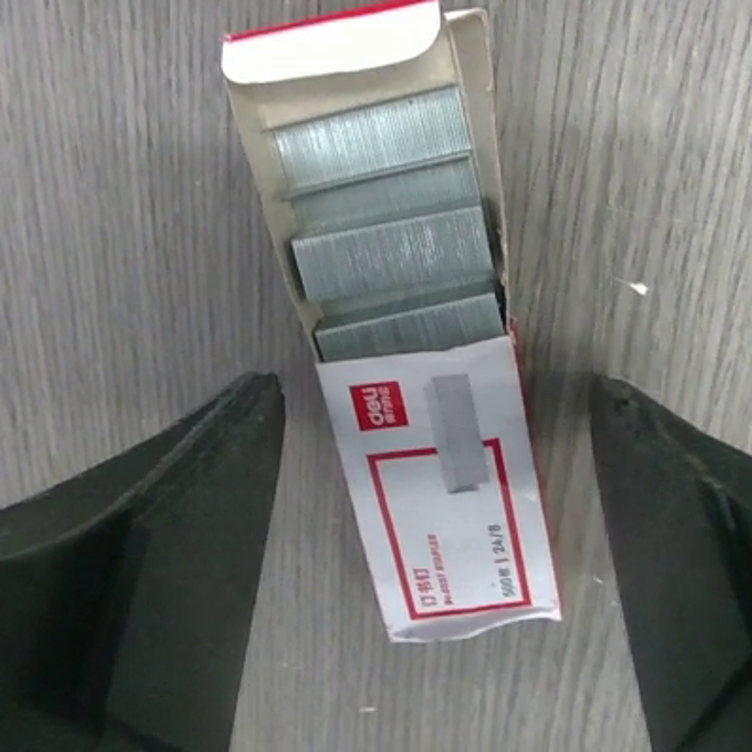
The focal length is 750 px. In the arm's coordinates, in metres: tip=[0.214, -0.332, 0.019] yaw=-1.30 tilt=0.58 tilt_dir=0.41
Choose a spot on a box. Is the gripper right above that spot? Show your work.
Box: pixel (431, 429)
Going straight down, the gripper lands at: (434, 393)
Error right in the picture ≈ 0.000 m
Error up in the picture ≈ -0.005 m
Picture right, in the arm's axes = (cos(yaw), sin(yaw)) = (cos(-1.30), sin(-1.30)) = (0.267, -0.964)
Picture up, in the arm's axes = (-sin(yaw), cos(yaw)) = (0.964, 0.267)
Move = error right × picture right + error up × picture up = 0.000 × (0.267, -0.964) + (-0.005) × (0.964, 0.267) = (-0.005, -0.001) m
New position = tip + move = (0.214, -0.332) + (-0.005, -0.001) = (0.209, -0.333) m
Length of the move = √((-0.005)² + (-0.001)²) = 0.005 m
Lined up (within 0.02 m)? 0.005 < 0.02, so yes
